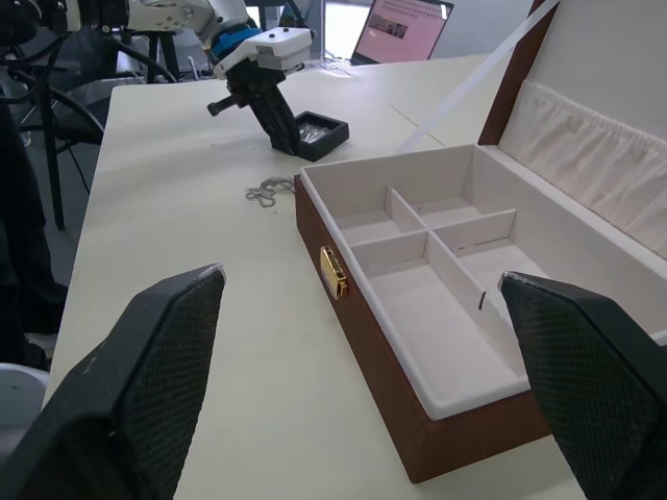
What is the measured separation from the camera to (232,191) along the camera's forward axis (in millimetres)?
404

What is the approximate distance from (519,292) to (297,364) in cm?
18.1

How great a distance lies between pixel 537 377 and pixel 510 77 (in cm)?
31.4

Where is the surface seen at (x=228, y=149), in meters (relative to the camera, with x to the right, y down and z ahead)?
(-0.122, -0.116, 0.478)

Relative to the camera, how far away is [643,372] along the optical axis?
2.37 inches

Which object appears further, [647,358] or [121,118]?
[121,118]

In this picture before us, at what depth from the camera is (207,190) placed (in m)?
0.406

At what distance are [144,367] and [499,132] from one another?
0.369 m

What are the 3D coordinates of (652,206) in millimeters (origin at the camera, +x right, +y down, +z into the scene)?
(202, -26, 254)

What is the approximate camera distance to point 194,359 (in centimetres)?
7.9

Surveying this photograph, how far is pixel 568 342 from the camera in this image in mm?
76

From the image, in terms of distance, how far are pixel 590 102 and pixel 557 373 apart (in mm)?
282

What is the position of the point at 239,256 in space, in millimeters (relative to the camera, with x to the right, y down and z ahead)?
(-75, 7, 328)

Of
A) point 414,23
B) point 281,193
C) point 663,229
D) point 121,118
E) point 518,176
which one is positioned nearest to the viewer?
point 663,229

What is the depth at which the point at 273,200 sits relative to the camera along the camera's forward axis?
0.390m

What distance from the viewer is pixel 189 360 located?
0.250 feet

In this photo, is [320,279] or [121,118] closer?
[320,279]

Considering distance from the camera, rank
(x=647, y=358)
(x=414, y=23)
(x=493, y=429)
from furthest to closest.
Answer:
(x=414, y=23), (x=493, y=429), (x=647, y=358)

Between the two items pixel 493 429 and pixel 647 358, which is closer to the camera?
pixel 647 358

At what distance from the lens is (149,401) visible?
6.1 cm

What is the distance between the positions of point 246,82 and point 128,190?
0.161m

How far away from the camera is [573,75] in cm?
29.8

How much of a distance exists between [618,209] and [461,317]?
0.131m
